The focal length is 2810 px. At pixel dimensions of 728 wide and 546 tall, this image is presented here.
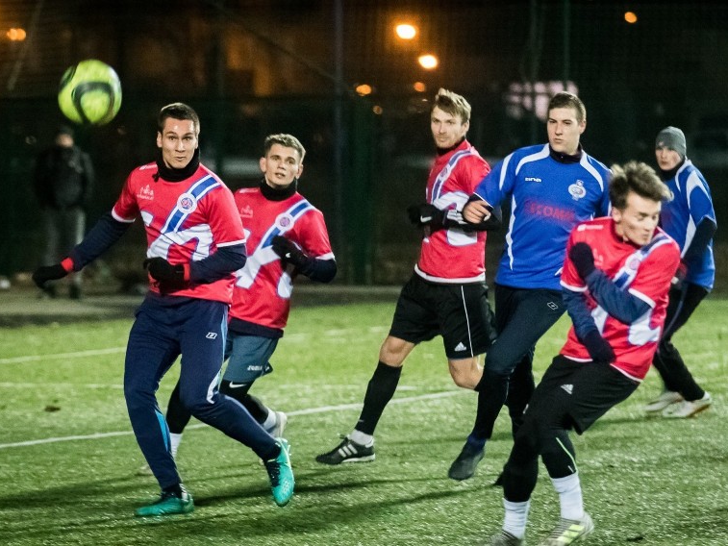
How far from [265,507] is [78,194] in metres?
23.0

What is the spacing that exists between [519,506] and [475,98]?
27.0 m

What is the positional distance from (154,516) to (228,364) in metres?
2.41

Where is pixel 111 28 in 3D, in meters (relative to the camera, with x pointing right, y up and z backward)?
(-4.87, 4.71, -54.15)

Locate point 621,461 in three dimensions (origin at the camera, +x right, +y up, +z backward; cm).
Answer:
(147, -108, -1608)

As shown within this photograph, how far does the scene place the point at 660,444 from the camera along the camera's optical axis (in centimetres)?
1713

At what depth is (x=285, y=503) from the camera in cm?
1380

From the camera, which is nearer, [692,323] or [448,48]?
[692,323]

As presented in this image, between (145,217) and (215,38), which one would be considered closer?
(145,217)

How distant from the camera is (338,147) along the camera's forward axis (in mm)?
39874

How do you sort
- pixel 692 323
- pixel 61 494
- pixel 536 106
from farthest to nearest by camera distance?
1. pixel 536 106
2. pixel 692 323
3. pixel 61 494

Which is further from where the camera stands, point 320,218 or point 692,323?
point 692,323

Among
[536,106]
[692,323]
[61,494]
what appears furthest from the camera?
[536,106]

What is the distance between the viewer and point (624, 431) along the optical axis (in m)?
18.1

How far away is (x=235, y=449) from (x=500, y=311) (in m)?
2.65

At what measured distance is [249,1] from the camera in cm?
5493

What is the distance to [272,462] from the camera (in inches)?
548

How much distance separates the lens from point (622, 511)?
13.6m

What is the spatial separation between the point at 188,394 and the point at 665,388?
6.91 meters

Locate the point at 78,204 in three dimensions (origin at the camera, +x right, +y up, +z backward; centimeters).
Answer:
(-372, 90, -3665)

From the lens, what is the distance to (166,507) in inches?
530

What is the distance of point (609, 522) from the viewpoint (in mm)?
13245

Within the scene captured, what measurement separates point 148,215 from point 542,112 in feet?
85.0
